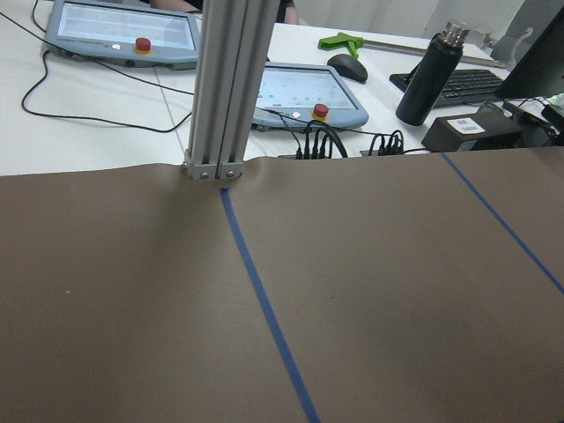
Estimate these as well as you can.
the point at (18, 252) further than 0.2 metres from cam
Yep
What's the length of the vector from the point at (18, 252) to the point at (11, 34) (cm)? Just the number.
62.9
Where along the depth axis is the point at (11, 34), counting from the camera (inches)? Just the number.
30.9
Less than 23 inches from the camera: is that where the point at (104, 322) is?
Yep
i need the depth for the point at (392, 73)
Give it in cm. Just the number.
111.6
